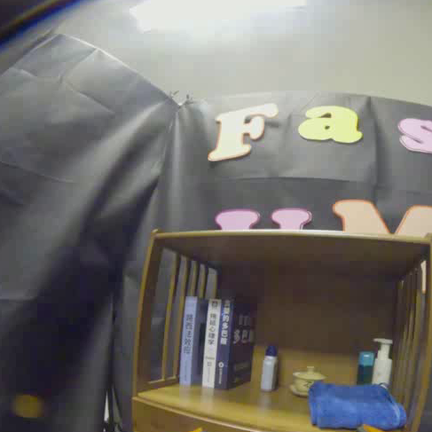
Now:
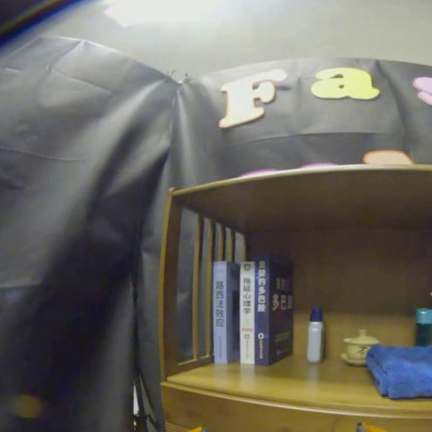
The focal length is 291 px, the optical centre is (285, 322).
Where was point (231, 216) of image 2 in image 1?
[206, 256]
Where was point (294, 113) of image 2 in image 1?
[279, 152]
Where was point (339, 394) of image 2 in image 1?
[278, 420]
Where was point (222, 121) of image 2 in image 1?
[211, 153]
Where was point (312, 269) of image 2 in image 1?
[273, 307]
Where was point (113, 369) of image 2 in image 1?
[89, 380]
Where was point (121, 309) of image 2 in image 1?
[101, 326]
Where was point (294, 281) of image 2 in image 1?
[257, 317]
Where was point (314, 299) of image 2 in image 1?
[272, 334]
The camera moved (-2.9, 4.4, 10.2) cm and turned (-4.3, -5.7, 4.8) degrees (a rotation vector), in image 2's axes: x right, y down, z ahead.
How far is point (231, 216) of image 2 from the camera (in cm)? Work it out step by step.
Match in image 1: (206, 256)
Lens distortion: too large to triangulate
Depth ≈ 62.4 cm
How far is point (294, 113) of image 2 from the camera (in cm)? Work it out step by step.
Match in image 1: (279, 152)
Lens distortion: too large to triangulate
Depth ≈ 72.1 cm
